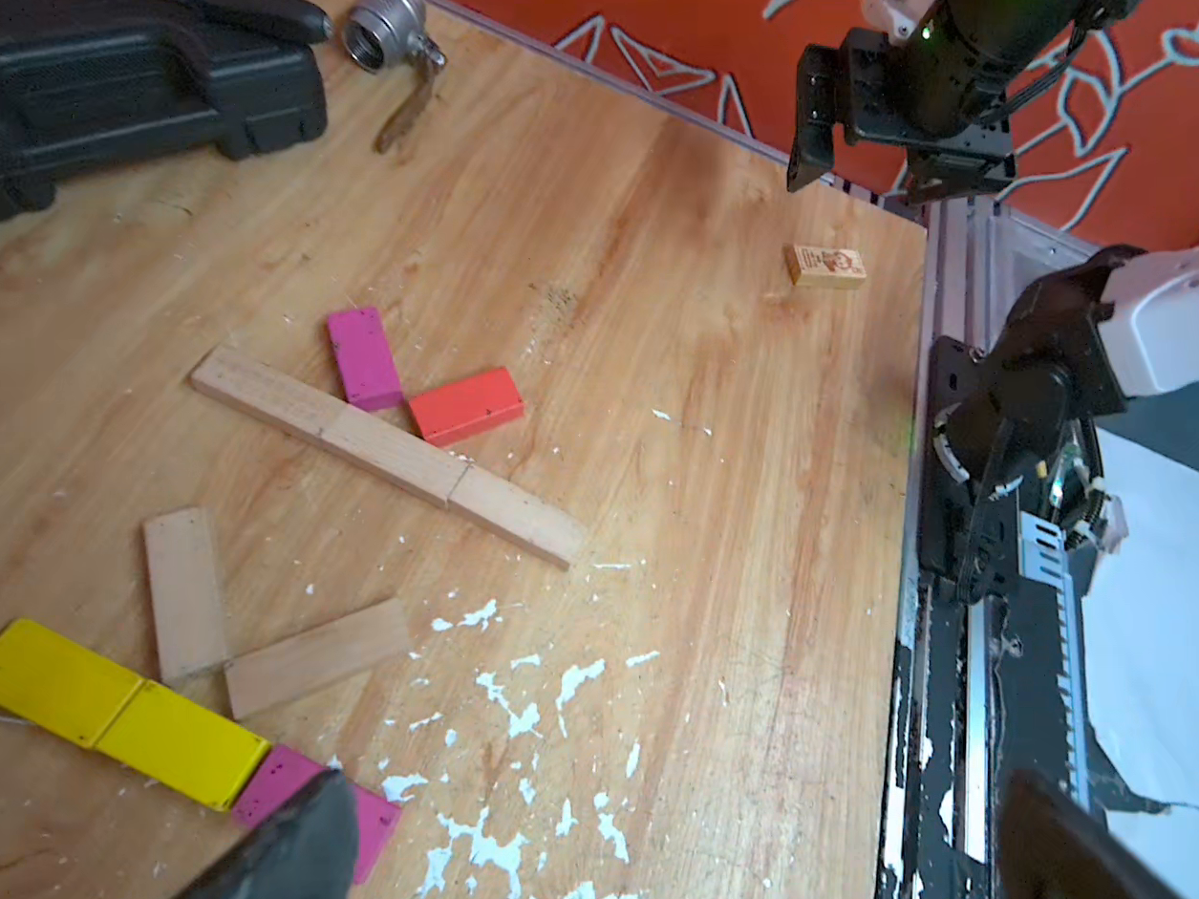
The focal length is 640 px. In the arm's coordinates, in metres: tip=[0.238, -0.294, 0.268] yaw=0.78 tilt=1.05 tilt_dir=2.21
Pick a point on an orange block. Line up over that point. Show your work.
Orange block: at (453, 413)
Going straight down, the gripper lands at: (551, 849)
Gap right in the picture ≈ -0.080 m
Gap up in the picture ≈ 0.204 m
Picture right, in the arm's axes = (cos(yaw), sin(yaw)) = (cos(0.78), sin(0.78)) = (0.711, 0.703)
Picture up, in the arm's axes = (-sin(yaw), cos(yaw)) = (-0.703, 0.711)
Move = gap right * picture right + gap up * picture up = -0.080 * (0.711, 0.703) + 0.204 * (-0.703, 0.711) = (-0.200, 0.089) m
New position = tip + move = (0.238, -0.294) + (-0.200, 0.089) = (0.038, -0.205) m
Length of the move = sqrt((-0.200)^2 + 0.089^2) = 0.219 m
Lined up before moving (within 0.02 m)? 0.219 >= 0.02, so no
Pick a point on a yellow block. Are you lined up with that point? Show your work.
Yellow block: at (180, 743)
Going straight down, the gripper lands at: (551, 849)
Gap right in the picture ≈ -0.160 m
Gap up in the picture ≈ 0.034 m
Picture right, in the arm's axes = (cos(yaw), sin(yaw)) = (cos(0.78), sin(0.78)) = (0.711, 0.703)
Picture up, in the arm's axes = (-sin(yaw), cos(yaw)) = (-0.703, 0.711)
Move = gap right * picture right + gap up * picture up = -0.160 * (0.711, 0.703) + 0.034 * (-0.703, 0.711) = (-0.138, -0.088) m
New position = tip + move = (0.238, -0.294) + (-0.138, -0.088) = (0.100, -0.382) m
Length of the move = sqrt((-0.138)^2 + (-0.088)^2) = 0.164 m
Lined up (within 0.02 m)? 0.164 >= 0.02, so no
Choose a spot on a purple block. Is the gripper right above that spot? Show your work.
Purple block: at (357, 337)
Going straight down, the gripper lands at: (551, 849)
Gap right in the picture ≈ -0.141 m
Gap up in the picture ≈ 0.242 m
Picture right, in the arm's axes = (cos(yaw), sin(yaw)) = (cos(0.78), sin(0.78)) = (0.711, 0.703)
Picture up, in the arm's axes = (-sin(yaw), cos(yaw)) = (-0.703, 0.711)
Move = gap right * picture right + gap up * picture up = -0.141 * (0.711, 0.703) + 0.242 * (-0.703, 0.711) = (-0.270, 0.073) m
New position = tip + move = (0.238, -0.294) + (-0.270, 0.073) = (-0.032, -0.221) m
Length of the move = sqrt((-0.270)^2 + 0.073^2) = 0.280 m
Lined up (within 0.02 m)? 0.280 >= 0.02, so no
